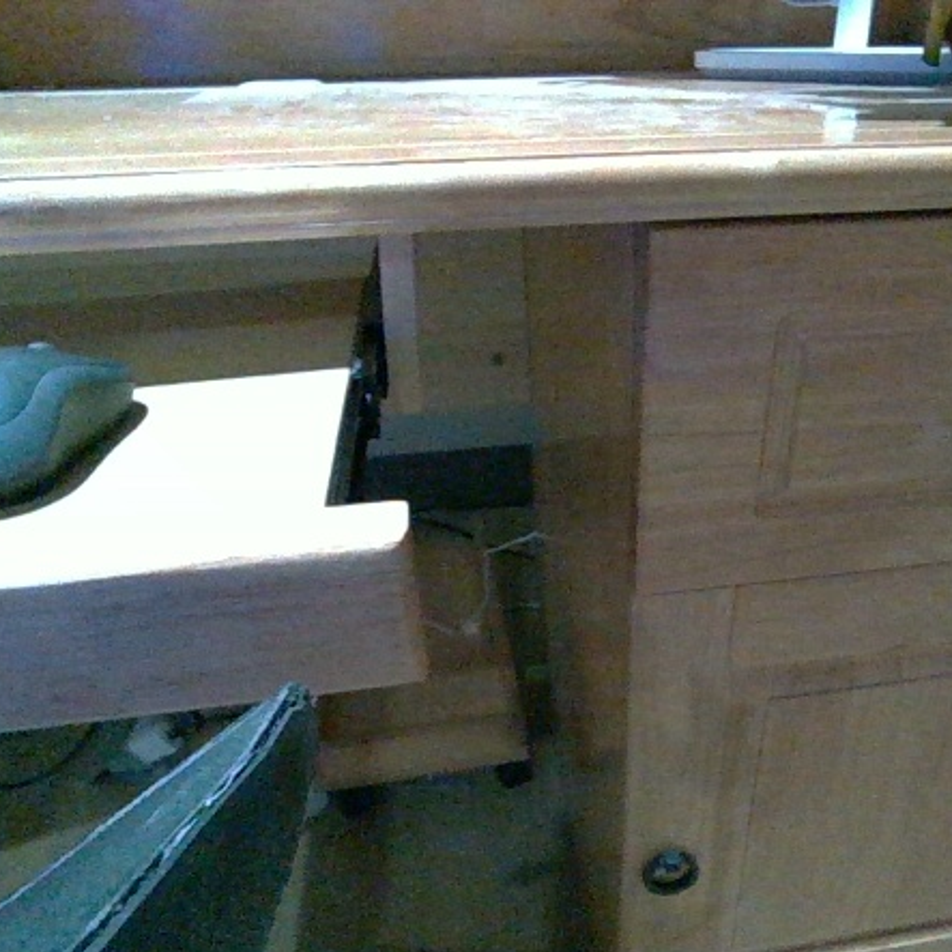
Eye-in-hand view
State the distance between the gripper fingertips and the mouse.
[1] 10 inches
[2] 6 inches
1

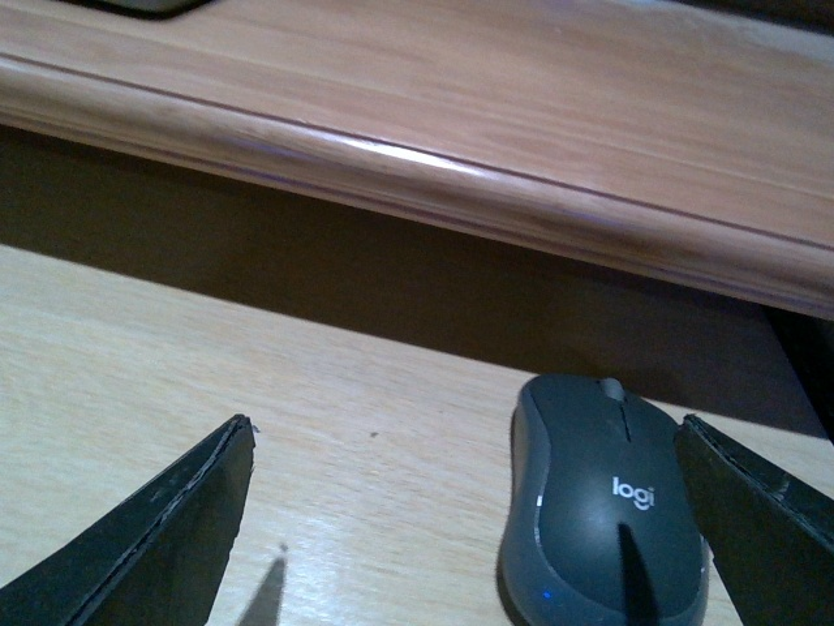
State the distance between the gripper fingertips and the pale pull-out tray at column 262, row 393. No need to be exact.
4 inches

